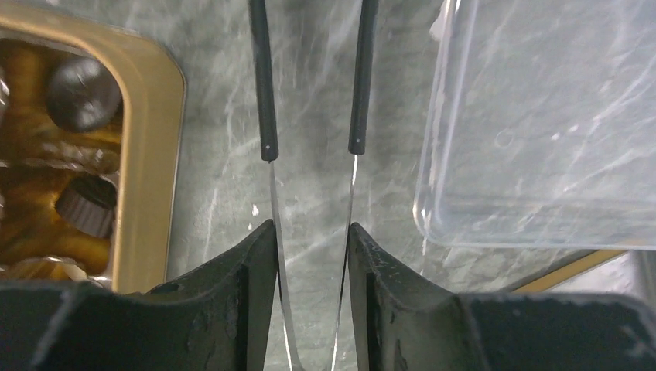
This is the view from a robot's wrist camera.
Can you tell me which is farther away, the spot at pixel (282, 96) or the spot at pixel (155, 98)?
The spot at pixel (282, 96)
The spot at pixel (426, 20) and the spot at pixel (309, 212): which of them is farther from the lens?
The spot at pixel (309, 212)
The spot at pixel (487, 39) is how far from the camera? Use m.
Roughly 0.164 meters
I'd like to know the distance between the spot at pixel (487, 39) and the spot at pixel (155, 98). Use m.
Roughly 0.155 meters
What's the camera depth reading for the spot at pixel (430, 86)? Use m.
Roughly 0.171 meters
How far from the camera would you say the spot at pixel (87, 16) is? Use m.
Roughly 0.147 meters
